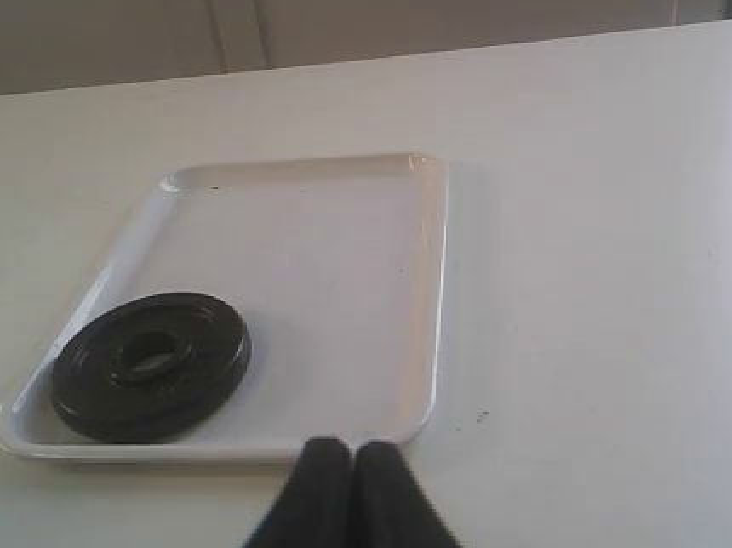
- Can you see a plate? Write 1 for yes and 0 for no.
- 1
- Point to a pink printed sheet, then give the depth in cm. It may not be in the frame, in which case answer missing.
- missing
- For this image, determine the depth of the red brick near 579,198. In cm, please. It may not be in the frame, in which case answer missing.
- missing
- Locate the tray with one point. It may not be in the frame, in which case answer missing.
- 322,240
